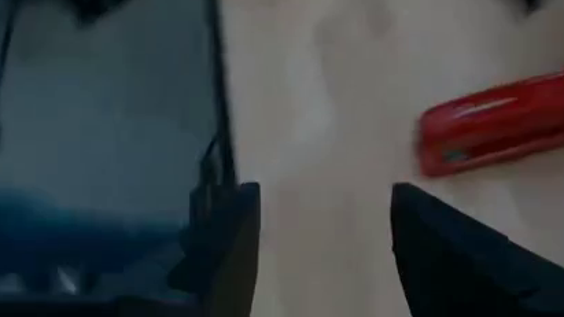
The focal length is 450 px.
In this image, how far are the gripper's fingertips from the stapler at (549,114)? 270 millimetres
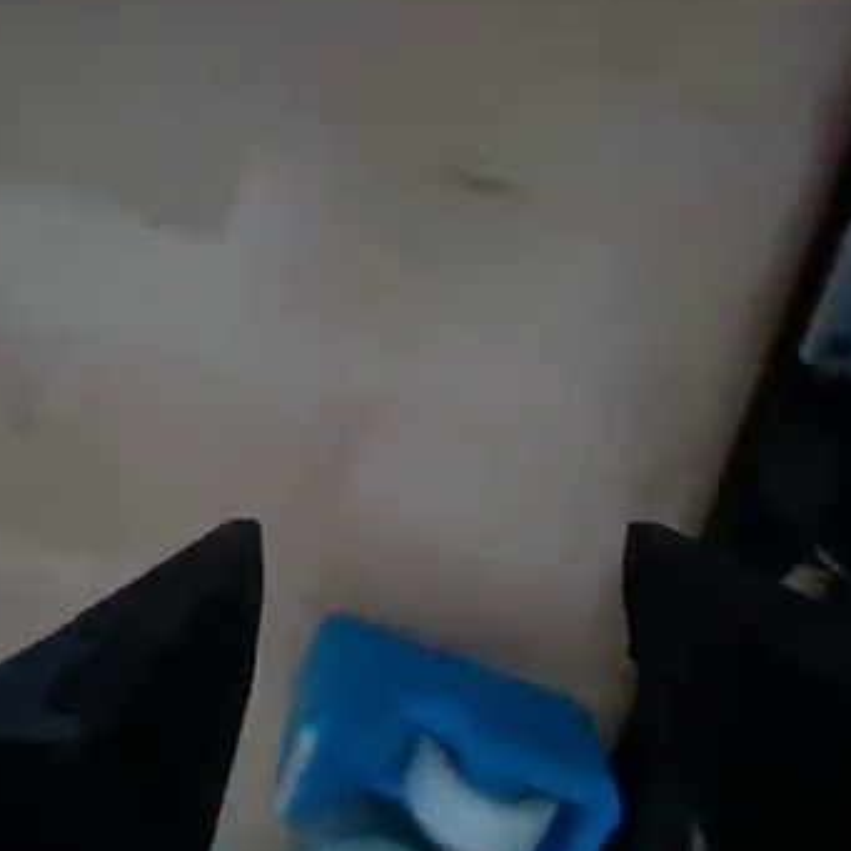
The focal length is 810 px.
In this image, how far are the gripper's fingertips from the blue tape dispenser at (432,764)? 186 millimetres
